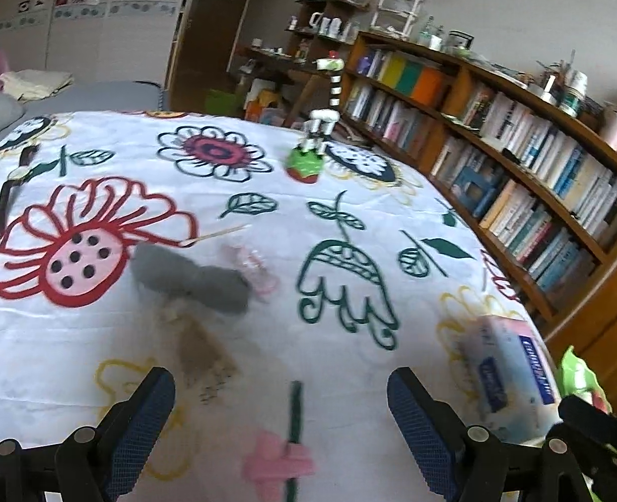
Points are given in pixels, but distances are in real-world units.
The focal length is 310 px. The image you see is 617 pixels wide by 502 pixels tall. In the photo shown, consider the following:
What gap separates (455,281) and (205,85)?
393.5 cm

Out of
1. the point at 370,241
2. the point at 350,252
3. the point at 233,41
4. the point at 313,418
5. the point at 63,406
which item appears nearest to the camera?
the point at 63,406

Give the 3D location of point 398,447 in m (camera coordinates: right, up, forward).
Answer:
(0.064, -0.130, 0.173)

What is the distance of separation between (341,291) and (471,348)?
0.450ft

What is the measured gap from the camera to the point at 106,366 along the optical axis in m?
0.146

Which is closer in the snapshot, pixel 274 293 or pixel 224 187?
pixel 274 293

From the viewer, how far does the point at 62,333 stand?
0.146m

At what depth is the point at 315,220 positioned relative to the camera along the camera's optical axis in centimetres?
33.1

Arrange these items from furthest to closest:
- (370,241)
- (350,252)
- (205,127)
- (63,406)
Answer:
(205,127)
(370,241)
(350,252)
(63,406)

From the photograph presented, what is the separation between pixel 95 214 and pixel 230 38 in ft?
16.881

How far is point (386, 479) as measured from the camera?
15.4cm

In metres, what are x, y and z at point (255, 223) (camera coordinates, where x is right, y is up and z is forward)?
(-0.050, 0.026, 0.289)

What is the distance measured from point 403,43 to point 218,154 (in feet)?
4.360

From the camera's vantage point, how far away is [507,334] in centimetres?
23.0

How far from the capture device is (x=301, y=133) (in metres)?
0.522

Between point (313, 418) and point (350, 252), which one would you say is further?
point (350, 252)

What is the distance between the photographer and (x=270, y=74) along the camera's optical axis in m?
2.502

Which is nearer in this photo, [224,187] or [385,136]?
[224,187]

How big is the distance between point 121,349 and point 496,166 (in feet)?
3.874

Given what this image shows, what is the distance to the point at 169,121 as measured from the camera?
40.9 centimetres

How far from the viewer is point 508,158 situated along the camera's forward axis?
871 millimetres

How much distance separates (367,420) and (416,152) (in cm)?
130.4

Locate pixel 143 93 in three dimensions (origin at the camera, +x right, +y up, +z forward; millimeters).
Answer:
(-1011, 1038, 1593)
